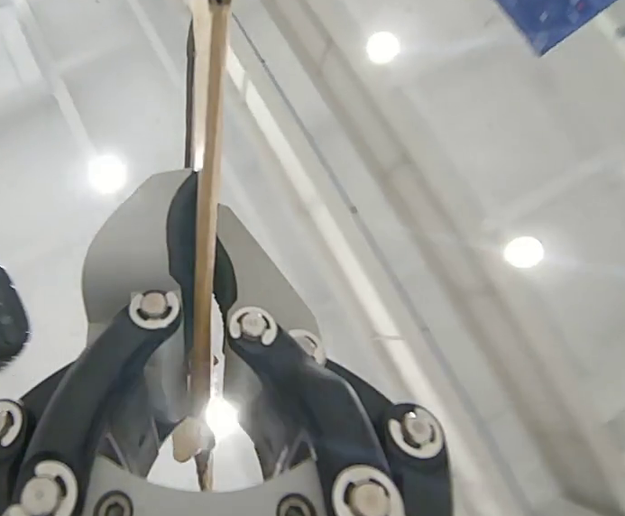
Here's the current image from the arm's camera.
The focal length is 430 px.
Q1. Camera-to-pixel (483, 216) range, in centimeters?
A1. 494 cm

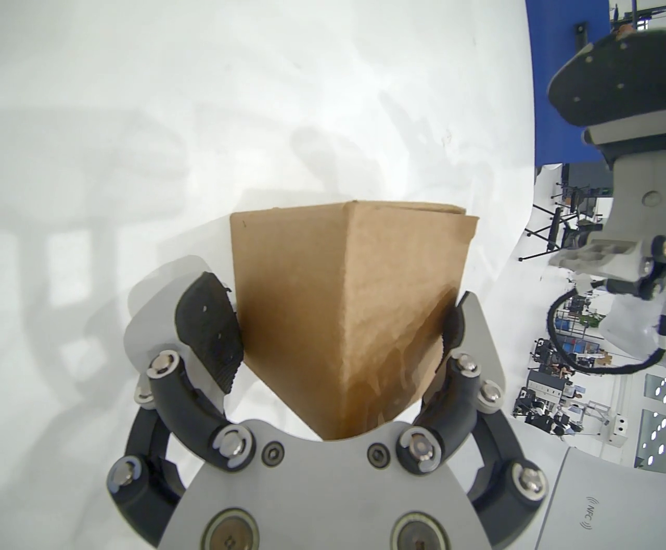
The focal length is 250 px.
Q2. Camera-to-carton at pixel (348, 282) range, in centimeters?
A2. 7 cm

